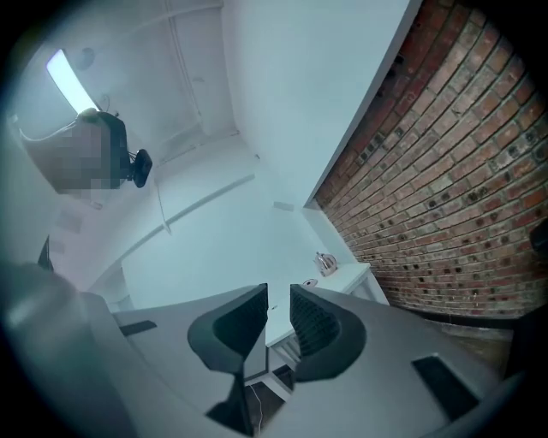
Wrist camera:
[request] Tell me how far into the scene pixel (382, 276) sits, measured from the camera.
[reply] Pixel (382, 276) lies at roughly 2.8 feet from the camera.
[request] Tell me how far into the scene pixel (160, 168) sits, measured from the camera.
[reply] Pixel (160, 168) lies at roughly 4.9 feet from the camera.
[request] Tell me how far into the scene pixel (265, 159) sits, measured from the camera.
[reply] Pixel (265, 159) lies at roughly 4.8 feet from the camera.
